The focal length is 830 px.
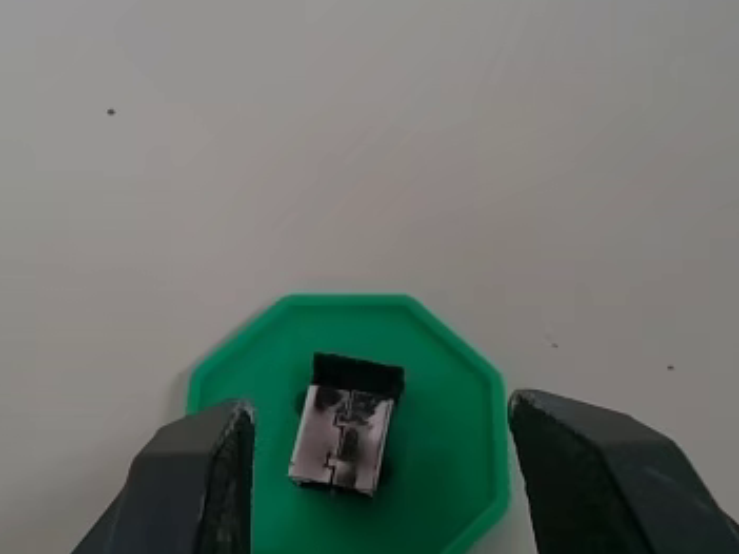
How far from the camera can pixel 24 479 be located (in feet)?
0.372

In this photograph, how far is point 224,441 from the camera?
80mm

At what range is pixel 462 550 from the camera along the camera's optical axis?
10.4cm

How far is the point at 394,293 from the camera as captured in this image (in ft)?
0.421

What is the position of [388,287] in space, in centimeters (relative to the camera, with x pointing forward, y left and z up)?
(12.9, -0.3, -0.2)

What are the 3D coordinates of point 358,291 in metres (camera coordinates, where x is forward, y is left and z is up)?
(0.129, 0.002, -0.003)

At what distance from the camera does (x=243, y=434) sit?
92 millimetres

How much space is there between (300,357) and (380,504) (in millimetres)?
25

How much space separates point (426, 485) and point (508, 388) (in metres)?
0.019

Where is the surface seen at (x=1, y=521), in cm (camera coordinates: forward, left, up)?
(11.0, 5.2, -3.4)

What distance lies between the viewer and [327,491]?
11.0 cm

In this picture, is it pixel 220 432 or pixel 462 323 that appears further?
pixel 462 323

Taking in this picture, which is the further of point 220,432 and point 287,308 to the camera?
point 287,308

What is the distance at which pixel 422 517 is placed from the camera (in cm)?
10.8

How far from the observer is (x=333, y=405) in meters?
0.114

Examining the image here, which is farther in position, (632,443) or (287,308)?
(287,308)

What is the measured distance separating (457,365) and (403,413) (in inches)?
0.43

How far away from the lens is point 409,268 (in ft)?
0.430

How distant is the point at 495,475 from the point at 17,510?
0.218ft
